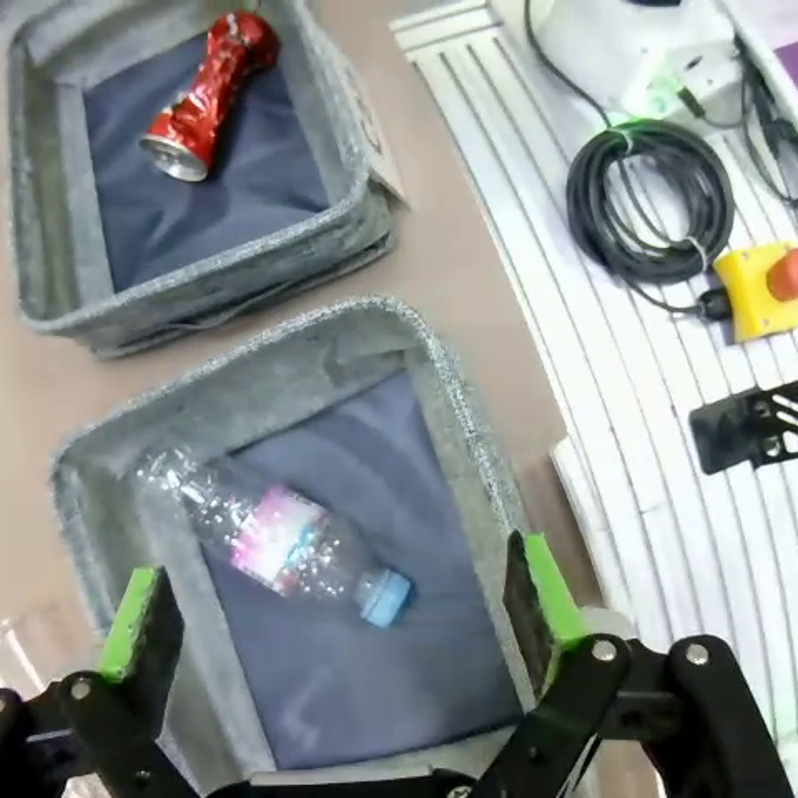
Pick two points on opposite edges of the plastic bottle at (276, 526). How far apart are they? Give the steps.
True span ≈ 5.2 cm
Endpoints: (248, 576), (295, 494)
Span in the image = sqrt((295 - 248)^2 + (576 - 494)^2) = 95 px
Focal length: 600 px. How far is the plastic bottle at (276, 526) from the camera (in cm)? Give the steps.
Distance = focal length * true span / span in the image = 600 * 5.2 / 95 = 32.8 cm
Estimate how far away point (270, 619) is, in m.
0.360
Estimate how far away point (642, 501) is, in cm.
45.0
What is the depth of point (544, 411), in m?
0.344
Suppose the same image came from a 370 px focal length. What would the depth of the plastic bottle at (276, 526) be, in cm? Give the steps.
Distance = focal length * true span / span in the image = 370 * 5.2 / 95 = 20.3 cm
